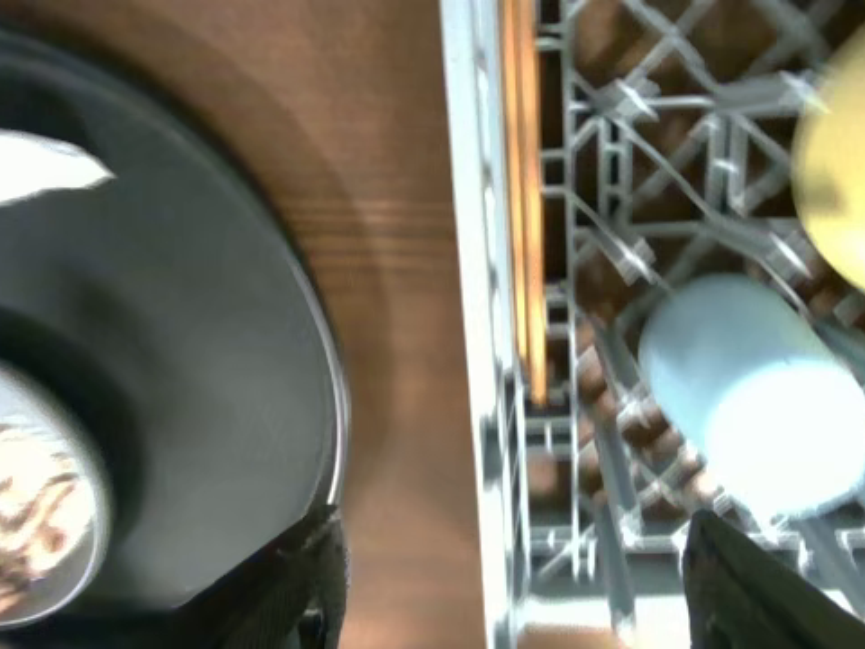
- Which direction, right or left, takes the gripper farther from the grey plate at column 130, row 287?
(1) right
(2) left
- (1) right
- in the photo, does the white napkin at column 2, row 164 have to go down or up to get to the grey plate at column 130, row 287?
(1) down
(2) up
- (1) down
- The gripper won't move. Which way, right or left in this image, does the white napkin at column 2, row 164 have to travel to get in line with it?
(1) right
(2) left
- (1) right
